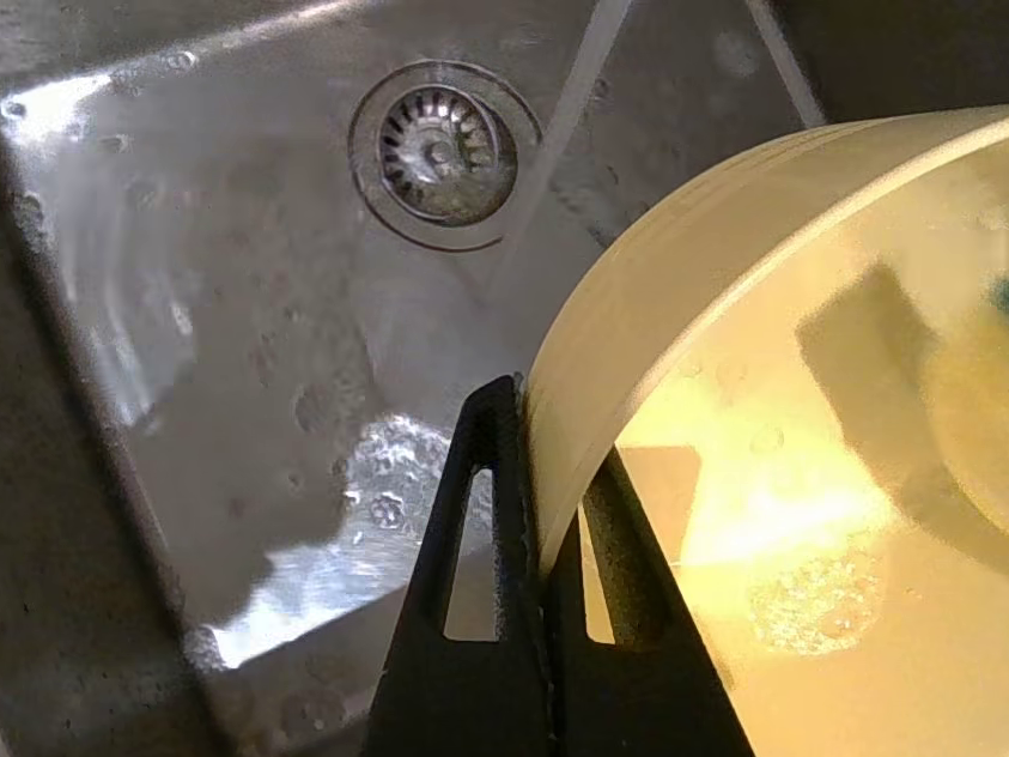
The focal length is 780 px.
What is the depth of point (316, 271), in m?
0.440
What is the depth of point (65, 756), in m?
0.226
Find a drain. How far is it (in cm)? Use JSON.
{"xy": [444, 127], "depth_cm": 46.1}
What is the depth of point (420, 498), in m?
0.428
